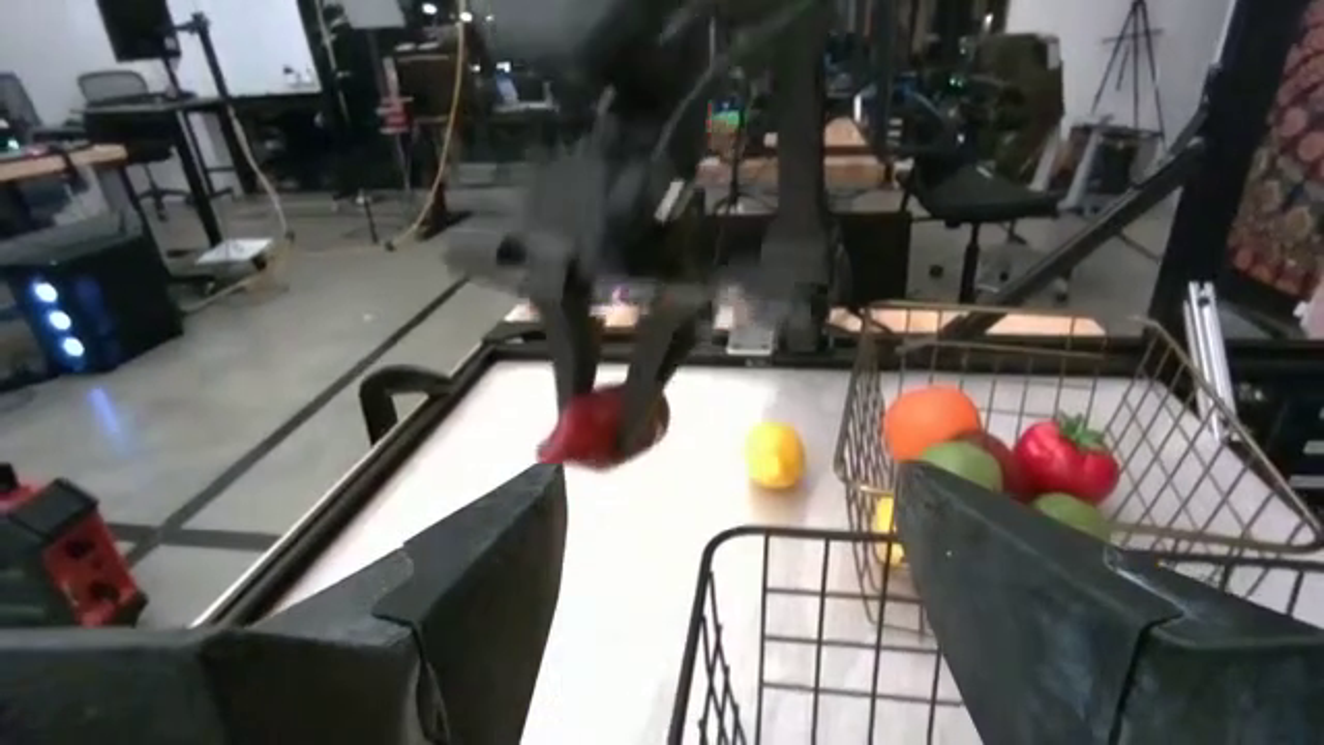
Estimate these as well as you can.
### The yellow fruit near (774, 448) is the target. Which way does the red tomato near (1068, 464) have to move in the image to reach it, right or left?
left

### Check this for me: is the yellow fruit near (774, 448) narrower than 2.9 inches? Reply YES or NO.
YES

